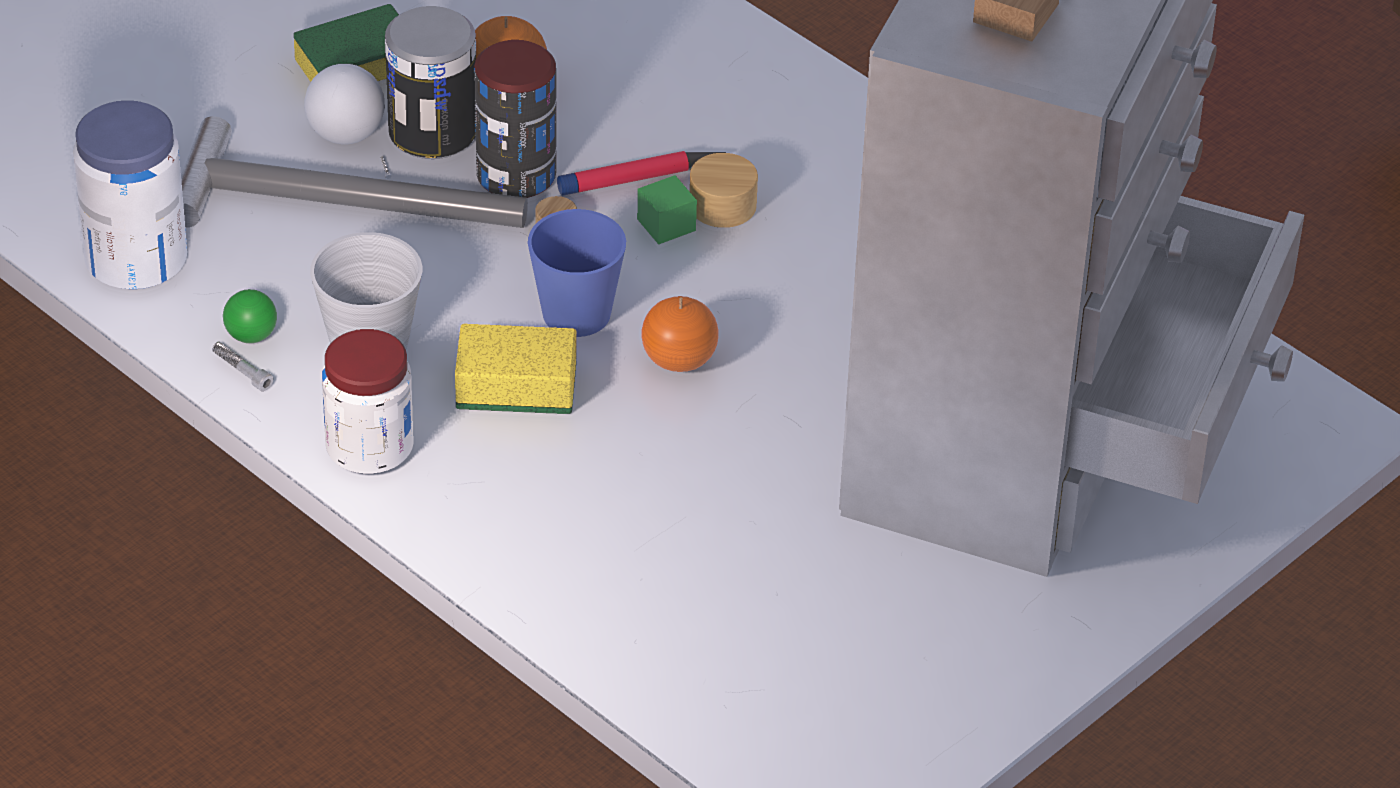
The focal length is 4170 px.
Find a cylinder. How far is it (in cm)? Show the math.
Position in the image: (724, 189)
Edges: (724, 153), (724, 227)
Size in the image = 227 - 153 = 74 px
Real size ~ 6.3 cm
Distance = focal length * real size / size in the image = 4170 * 6.3 / 74 = 355.0 cm
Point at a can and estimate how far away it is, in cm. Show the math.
Position in the image: (431, 82)
Edges: (387, 82), (474, 82)
Size in the image = 474 - 387 = 87 px
Real size ~ 7.1 cm
Distance = focal length * real size / size in the image = 4170 * 7.1 / 87 = 340.3 cm
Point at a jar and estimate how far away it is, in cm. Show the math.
Position in the image: (130, 195)
Edges: (121, 101), (137, 288)
Size in the image = sqrt((137 - 121)**2 + (288 - 101)**2) = 188 px
Real size ~ 15.2 cm
Distance = focal length * real size / size in the image = 4170 * 15.2 / 188 = 337.1 cm
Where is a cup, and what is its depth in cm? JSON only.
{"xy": [367, 284], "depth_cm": 331.2}
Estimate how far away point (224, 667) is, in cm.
401.3
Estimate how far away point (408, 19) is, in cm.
342.8
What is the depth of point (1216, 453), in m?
3.082
